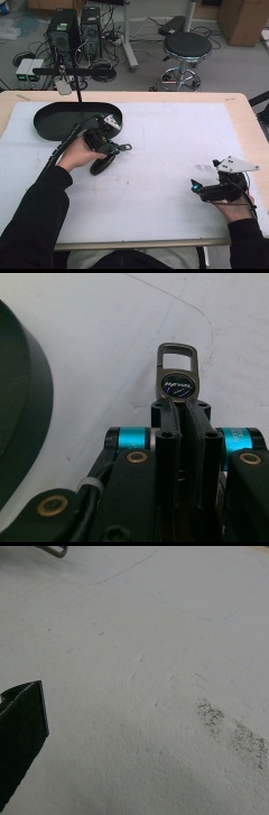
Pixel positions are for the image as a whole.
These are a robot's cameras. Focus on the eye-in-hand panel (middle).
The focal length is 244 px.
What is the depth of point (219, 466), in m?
0.081
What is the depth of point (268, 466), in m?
0.068
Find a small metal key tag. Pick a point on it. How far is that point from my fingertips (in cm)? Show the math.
Where the fingertips would meet: at (175, 423), depth ≈ 11.4 cm
Small metal key tag: at (177, 376), depth ≈ 11.8 cm
Ahead = object depth - fingertip depth = 11.8 - 11.4 = 0.4 cm
Right of the fingertips ≈ 0.1 cm
Down from the fingertips ≈ -2.2 cm
Total distance = √(ahead² + right² + down²) = √(0.4² + 0.1² + (-2.2)²) = 2.2 cm
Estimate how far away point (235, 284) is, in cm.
17.2
